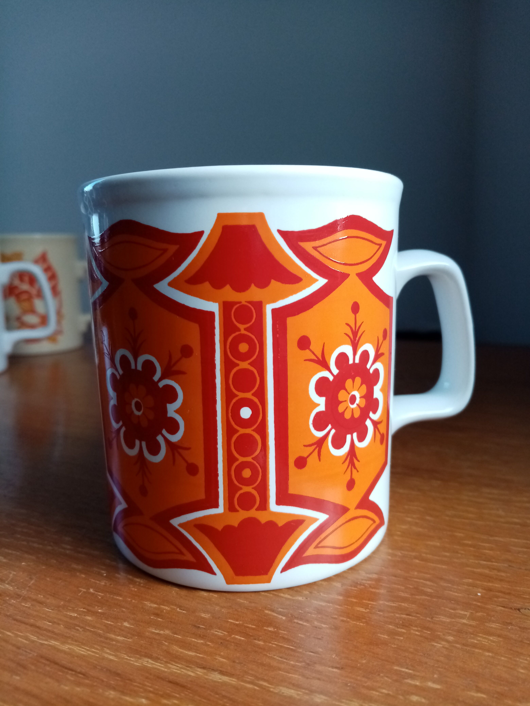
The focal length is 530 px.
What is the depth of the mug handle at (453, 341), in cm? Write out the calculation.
Endpoints: (436, 252), (432, 419)
True size ≈ 4.7 cm
Size in the image = sqrt((436 - 432)^2 + (419 - 252)^2) = 167 px
Distance = focal length * true size / size in the image = 530 * 4.7 / 167 = 14.9 cm
